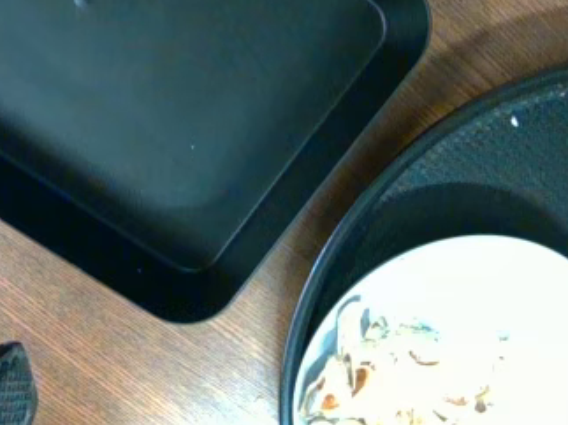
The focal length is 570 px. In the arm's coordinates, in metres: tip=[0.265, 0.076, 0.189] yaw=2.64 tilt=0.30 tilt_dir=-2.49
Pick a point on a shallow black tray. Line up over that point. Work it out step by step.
Shallow black tray: at (123, 34)
Where the gripper would land: (266, 163)
Offset right in the image ≈ -0.067 m
Offset up in the image ≈ 0.064 m
Image right, in the arm's axes = (cos(yaw), sin(yaw)) = (cos(2.64), sin(2.64)) = (-0.877, 0.481)
Image up, in the arm's axes = (-sin(yaw), cos(yaw)) = (-0.481, -0.877)
Move = offset right × image right + offset up × image up = -0.067 × (-0.877, 0.481) + 0.064 × (-0.481, -0.877) = (0.028, -0.088) m
Target = tip + move = (0.265, 0.076) + (0.028, -0.088) = (0.293, -0.012) m
Distance to move = √(0.028² + (-0.088)²) = 0.092 m
Already lined up (within 0.02 m)? 0.092 ≥ 0.02, so no
